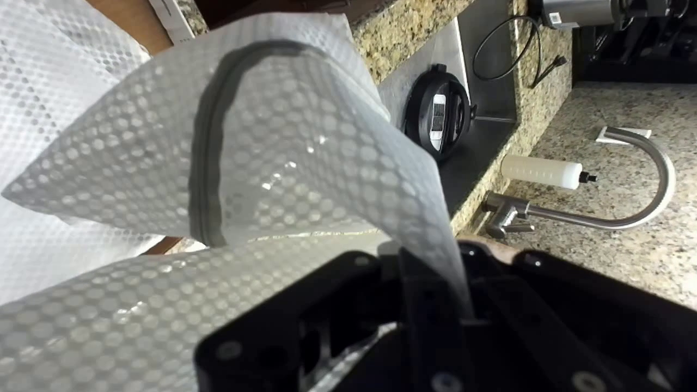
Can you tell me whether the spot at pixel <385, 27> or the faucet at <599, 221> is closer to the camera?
Looks like the spot at pixel <385, 27>.
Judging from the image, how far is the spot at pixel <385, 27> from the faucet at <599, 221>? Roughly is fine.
Roughly 67 cm.
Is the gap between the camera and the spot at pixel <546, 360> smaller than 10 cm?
yes
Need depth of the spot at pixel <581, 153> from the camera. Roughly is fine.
Close to 110 cm.
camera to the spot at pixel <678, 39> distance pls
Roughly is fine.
It's 114 cm away.
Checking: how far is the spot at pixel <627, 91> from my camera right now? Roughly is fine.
That's 124 cm.
